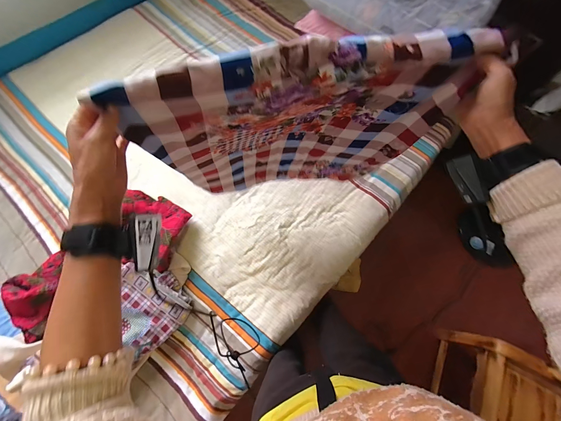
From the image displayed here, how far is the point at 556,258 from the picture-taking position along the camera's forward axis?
28.3cm

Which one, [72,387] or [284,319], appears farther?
[284,319]

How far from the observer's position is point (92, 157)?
0.281m

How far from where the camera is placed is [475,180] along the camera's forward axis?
0.347m

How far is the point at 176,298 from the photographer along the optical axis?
2.724ft

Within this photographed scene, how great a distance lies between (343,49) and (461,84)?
0.671 ft

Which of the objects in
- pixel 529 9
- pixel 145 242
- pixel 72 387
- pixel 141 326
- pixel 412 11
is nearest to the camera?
pixel 72 387

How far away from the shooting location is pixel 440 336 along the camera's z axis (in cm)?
117.5

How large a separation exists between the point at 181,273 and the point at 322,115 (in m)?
0.700

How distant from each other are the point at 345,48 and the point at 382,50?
0.158 feet

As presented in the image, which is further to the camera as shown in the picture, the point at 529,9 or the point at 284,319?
the point at 529,9

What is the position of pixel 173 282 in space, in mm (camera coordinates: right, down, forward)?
(-362, 242, 844)

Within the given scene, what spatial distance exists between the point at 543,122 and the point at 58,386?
1.766 metres

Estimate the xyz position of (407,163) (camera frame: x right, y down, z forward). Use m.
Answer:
(0.553, -0.204, 1.088)

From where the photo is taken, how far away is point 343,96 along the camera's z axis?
42.8 cm

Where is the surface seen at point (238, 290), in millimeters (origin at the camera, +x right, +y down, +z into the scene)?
(-150, 287, 905)

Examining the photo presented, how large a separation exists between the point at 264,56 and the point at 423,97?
27.4cm

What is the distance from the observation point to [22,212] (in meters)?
0.893

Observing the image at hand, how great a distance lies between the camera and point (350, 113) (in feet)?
1.616

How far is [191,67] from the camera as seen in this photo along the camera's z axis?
0.296 metres

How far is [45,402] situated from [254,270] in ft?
2.433

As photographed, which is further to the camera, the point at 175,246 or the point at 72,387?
the point at 175,246

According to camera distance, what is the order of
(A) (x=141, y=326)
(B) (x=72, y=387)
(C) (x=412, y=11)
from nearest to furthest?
(B) (x=72, y=387) < (A) (x=141, y=326) < (C) (x=412, y=11)
